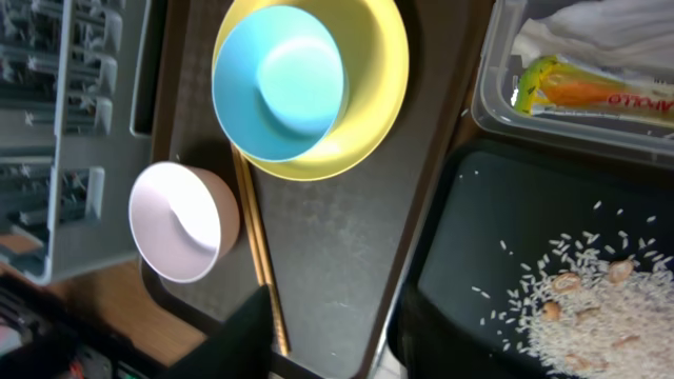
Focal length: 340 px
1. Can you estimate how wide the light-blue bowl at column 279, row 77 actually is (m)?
Approximately 0.12 metres
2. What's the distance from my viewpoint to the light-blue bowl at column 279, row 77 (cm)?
Approximately 31 centimetres
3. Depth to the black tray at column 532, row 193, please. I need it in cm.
Approximately 25 centimetres
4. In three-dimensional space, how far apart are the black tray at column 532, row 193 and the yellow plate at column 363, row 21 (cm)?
Approximately 19 centimetres
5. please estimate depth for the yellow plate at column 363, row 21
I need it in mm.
Approximately 281 millimetres
